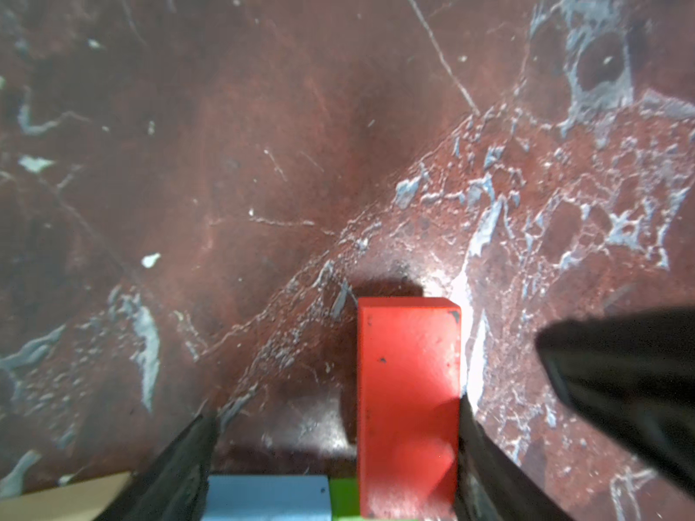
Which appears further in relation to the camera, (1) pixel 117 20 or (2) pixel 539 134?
(2) pixel 539 134

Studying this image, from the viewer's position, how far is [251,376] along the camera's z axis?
99 mm

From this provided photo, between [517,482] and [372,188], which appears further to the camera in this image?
[372,188]

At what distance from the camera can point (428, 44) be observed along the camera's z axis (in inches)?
3.83

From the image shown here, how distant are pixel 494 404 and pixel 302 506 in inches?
3.11

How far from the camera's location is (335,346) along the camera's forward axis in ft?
0.339

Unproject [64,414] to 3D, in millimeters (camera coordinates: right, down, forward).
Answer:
(-92, 47, 89)

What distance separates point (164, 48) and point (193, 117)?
1.9 cm

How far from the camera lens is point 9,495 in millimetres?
89

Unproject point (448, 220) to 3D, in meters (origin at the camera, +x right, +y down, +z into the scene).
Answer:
(0.035, -0.013, 0.106)

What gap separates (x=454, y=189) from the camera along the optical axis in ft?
0.344

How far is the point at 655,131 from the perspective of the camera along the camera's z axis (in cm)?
11.7

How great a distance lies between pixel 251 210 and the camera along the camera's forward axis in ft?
0.305

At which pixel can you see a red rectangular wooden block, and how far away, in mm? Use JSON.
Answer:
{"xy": [407, 384], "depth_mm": 86}

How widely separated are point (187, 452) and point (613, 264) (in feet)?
0.523

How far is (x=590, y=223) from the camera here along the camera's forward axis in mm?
117

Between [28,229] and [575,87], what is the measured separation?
7.30 inches
